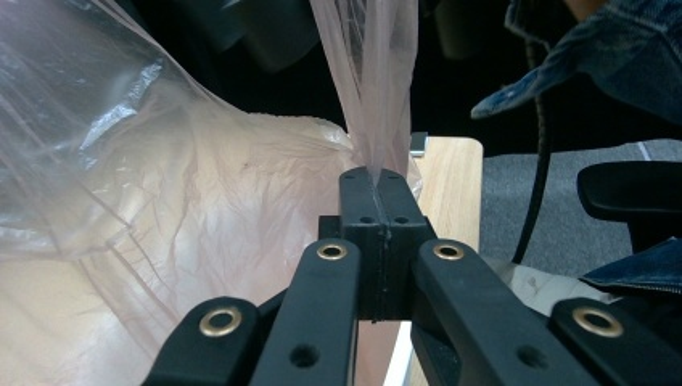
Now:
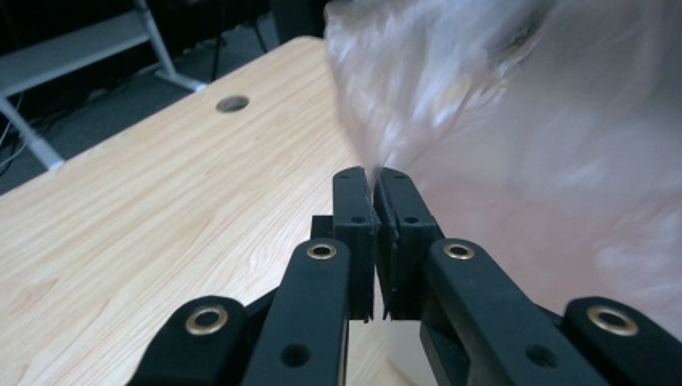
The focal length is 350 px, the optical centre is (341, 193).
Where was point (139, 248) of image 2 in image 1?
out of view
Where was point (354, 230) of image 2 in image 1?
on the gripper
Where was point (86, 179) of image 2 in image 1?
out of view
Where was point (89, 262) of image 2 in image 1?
out of view
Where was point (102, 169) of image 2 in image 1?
out of view
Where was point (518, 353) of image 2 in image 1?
on the gripper
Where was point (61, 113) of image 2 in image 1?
out of view
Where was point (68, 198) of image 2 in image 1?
out of view
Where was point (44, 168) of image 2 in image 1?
out of view
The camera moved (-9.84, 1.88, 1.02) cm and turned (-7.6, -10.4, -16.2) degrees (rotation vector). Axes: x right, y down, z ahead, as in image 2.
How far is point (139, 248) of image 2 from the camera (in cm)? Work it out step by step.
Match in image 1: out of view, so can't triangulate
Depth ≈ 33.6 cm
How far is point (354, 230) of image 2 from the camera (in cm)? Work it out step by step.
Match in image 1: it moves with the camera, so can't triangulate
Depth ≈ 8.3 cm
